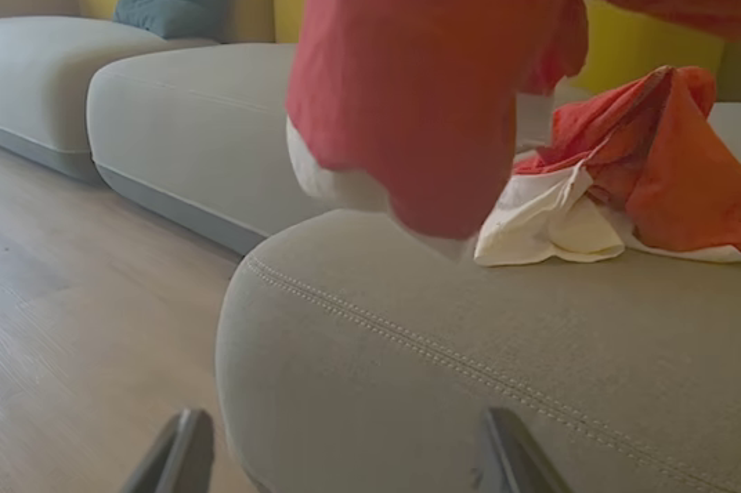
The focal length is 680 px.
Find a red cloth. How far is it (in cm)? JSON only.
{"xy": [635, 131], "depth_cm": 50.7}
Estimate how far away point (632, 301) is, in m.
0.48
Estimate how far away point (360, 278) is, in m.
0.56
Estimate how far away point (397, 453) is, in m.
0.51
